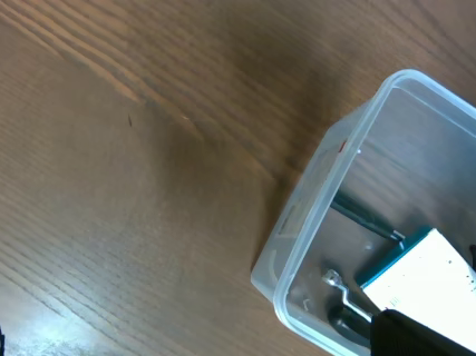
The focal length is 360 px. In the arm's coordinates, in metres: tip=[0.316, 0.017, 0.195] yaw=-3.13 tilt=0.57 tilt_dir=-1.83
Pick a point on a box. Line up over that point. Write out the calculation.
Box: pixel (420, 157)
Going straight down, the gripper lands at: (155, 263)
Offset right in the image ≈ 0.248 m
Offset up in the image ≈ 0.098 m
Image right, in the arm's axes = (cos(yaw), sin(yaw)) = (cos(-3.13), sin(-3.13)) = (-1.000, -0.012)
Image up, in the arm's axes = (-sin(yaw), cos(yaw)) = (0.012, -1.000)
Move = offset right · image right + offset up · image up = 0.248 · (-1.000, -0.012) + 0.098 · (0.012, -1.000) = (-0.247, -0.101) m
Target = tip + move = (0.316, 0.017) + (-0.247, -0.101) = (0.069, -0.084) m
Distance to move = √((-0.247)² + (-0.101)²) = 0.267 m
Already lined up (within 0.02 m)? 0.267 ≥ 0.02, so no
